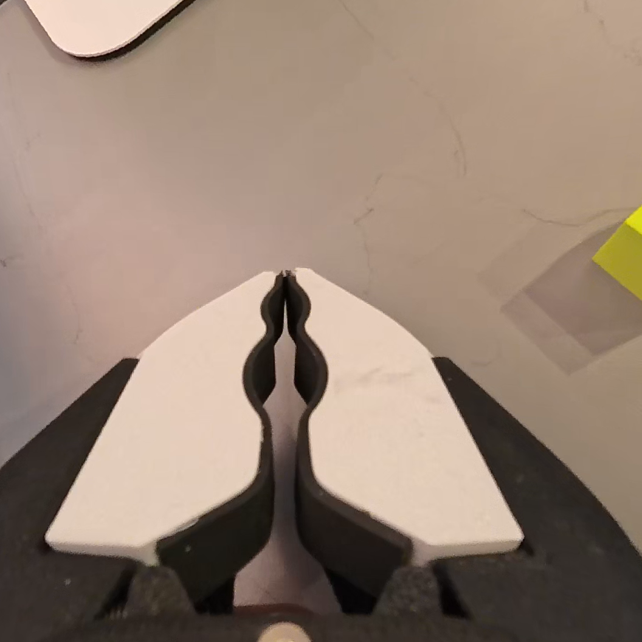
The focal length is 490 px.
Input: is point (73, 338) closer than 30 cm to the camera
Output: Yes
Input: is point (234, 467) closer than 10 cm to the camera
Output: Yes
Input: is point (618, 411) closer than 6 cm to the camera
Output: No
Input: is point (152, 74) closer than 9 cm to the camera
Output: No
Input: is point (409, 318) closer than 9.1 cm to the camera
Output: No
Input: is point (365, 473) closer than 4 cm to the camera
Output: No
